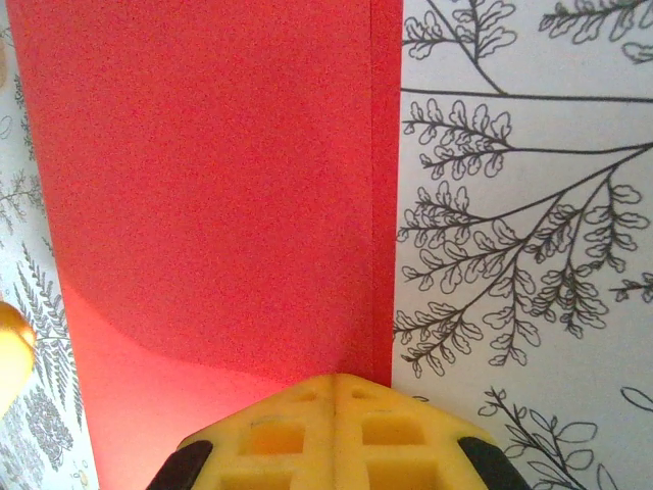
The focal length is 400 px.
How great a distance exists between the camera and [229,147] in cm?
9.9

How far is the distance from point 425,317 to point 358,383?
21mm

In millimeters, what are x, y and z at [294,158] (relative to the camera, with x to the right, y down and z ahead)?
(-8, -19, 89)

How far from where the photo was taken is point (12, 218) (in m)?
0.204

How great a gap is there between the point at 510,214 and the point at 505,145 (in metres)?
0.011

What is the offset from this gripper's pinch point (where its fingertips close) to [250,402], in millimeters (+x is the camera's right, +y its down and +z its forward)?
(-24, 10, 21)

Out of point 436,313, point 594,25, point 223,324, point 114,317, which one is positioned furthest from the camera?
point 114,317

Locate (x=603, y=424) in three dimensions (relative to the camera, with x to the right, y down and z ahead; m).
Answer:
(0.044, 0.029, 0.063)

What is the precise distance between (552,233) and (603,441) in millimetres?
35

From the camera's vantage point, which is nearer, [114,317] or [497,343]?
[497,343]

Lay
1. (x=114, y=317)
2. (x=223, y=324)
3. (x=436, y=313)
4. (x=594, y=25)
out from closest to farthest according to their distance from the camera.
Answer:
1. (x=594, y=25)
2. (x=436, y=313)
3. (x=223, y=324)
4. (x=114, y=317)

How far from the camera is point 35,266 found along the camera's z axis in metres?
0.198

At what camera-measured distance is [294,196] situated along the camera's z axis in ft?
0.298

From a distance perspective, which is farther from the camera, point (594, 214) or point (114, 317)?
point (114, 317)

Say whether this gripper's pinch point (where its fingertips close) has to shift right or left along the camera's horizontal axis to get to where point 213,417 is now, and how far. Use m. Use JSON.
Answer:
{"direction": "left", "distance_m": 0.038}

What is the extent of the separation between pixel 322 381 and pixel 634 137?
0.070m

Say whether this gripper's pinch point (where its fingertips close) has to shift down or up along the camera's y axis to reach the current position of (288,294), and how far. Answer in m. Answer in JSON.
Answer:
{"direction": "up", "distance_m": 0.023}

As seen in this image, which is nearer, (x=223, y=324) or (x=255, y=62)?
(x=255, y=62)

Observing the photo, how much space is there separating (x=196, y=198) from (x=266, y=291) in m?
0.034

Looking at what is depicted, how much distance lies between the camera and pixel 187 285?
12.2 centimetres

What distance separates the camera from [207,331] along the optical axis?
0.392 feet

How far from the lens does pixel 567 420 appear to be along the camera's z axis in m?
0.067

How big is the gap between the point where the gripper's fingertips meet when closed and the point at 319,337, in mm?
14

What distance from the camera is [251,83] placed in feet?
0.298

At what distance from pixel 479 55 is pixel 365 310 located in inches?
2.07

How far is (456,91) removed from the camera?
6.7cm

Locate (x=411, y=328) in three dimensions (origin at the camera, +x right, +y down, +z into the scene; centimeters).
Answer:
(1.7, 1.7, 8.1)
